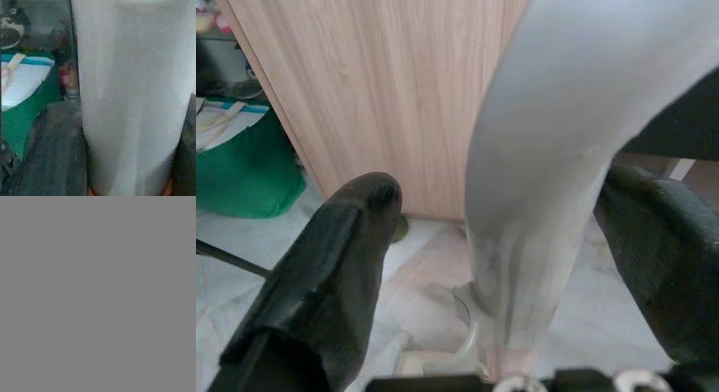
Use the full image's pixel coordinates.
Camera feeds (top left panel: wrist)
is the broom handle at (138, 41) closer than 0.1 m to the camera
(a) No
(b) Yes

(b)

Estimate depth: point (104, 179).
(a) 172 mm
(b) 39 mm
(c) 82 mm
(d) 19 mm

(c)

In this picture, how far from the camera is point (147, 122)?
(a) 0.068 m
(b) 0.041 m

(a)

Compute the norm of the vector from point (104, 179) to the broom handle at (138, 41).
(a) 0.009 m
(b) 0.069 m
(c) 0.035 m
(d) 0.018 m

(c)

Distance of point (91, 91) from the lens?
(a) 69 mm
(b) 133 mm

(a)

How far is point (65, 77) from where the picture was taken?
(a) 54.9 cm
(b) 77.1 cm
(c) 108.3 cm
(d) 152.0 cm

(c)

